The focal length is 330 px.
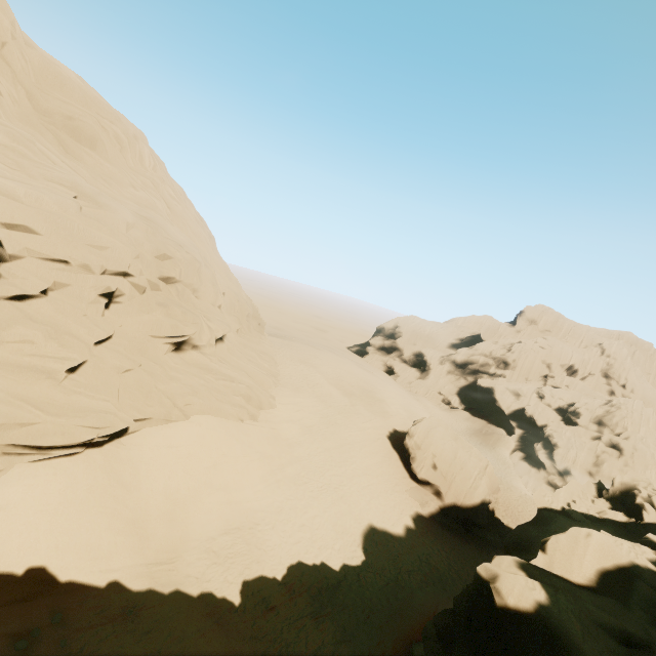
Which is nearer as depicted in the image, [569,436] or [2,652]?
[2,652]

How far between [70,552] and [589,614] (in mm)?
15981

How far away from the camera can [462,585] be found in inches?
835

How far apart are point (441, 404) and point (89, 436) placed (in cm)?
6130

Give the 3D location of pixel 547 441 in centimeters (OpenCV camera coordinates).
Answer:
(2981, 1536, 4447)

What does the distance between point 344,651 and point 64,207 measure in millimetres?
23365

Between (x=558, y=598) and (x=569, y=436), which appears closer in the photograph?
(x=558, y=598)

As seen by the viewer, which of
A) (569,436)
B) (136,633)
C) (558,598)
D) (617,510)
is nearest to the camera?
(558,598)

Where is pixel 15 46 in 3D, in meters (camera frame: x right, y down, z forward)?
(-17.08, -15.40, 17.95)

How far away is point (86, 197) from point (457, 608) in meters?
22.1

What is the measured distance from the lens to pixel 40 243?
44.3ft

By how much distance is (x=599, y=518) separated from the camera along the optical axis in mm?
18875

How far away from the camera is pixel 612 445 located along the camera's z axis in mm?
40469

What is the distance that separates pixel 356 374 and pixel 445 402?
84.6 feet

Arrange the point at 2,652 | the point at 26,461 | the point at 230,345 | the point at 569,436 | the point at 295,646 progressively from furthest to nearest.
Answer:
the point at 569,436, the point at 230,345, the point at 295,646, the point at 26,461, the point at 2,652

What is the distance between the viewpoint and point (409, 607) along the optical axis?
17.6m

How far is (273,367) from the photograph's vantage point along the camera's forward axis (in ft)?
117

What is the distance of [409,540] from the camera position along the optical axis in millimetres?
23219

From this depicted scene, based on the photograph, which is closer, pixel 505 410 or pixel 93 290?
pixel 93 290

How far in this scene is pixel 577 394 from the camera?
53.0 meters

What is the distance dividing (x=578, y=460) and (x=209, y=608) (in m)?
43.8

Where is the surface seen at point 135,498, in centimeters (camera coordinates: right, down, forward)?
(-890, 791, 1520)

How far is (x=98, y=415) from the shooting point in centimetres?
1383
